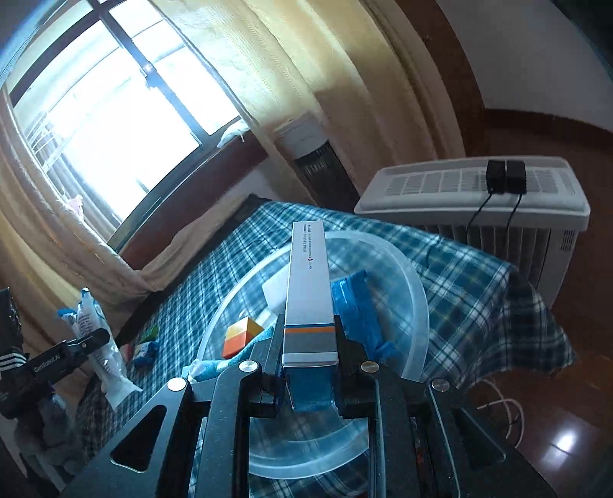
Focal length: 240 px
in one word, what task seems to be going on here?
sorting
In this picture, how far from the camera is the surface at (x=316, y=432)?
13.7 centimetres
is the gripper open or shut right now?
it's closed around a long, thin box.
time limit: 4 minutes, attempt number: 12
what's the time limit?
the time limit is 4 minutes.
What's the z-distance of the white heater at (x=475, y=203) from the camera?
34.4 centimetres
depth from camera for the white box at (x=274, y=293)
22.9 centimetres
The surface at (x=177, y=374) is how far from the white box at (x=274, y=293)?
20.7 centimetres
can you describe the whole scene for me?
a gripper is holding a long, mostly white box over a clear round bowl with a few items in it, on a table with a blue checked cloth. another robot arm is at the left near a tube-like item in plastic. behind the table there's a bright window with pale curtains and a white heater on the right.
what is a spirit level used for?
it's used to check whether a surface is perfectly horizontal or vertical.
